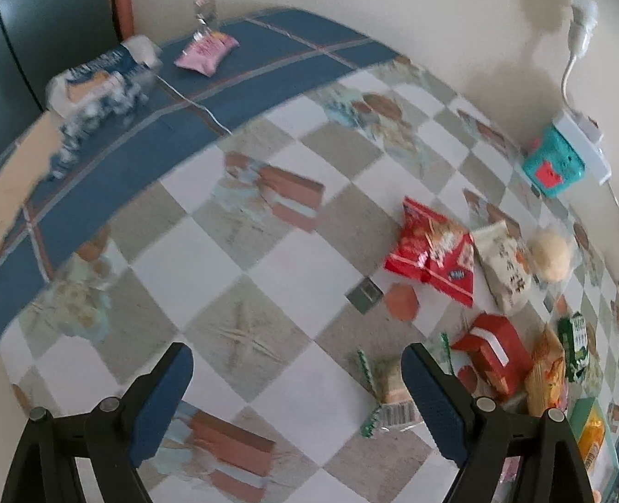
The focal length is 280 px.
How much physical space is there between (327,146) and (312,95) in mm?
87

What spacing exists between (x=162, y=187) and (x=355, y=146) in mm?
184

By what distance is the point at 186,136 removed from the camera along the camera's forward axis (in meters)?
0.24

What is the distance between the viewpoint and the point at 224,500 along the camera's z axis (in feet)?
0.41

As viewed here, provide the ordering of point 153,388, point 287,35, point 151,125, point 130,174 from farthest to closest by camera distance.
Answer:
point 287,35 > point 151,125 > point 130,174 > point 153,388

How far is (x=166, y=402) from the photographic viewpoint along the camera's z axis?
0.07 metres

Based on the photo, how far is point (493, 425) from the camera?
0.180ft

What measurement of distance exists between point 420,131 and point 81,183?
1.217 ft

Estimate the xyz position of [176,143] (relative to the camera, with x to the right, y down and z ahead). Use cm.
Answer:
(-12.5, -10.5, 23.4)

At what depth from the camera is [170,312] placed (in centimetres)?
17.5

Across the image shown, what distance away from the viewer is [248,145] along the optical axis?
24.5cm

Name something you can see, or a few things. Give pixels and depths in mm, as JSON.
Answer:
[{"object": "round cracker pack", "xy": [389, 390], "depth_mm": 160}, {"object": "blue-white pack", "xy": [99, 82], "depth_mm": 220}, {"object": "pink sachet", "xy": [205, 50], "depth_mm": 265}, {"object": "red bag", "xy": [435, 252], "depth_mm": 185}]

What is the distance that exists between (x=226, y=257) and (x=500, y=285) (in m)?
0.24

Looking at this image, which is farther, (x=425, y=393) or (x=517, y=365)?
(x=517, y=365)

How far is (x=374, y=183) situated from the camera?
0.25 metres

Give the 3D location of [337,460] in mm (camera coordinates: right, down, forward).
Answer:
(21, 140, 152)

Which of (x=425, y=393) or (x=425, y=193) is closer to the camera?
(x=425, y=393)

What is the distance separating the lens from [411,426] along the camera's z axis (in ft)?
0.55
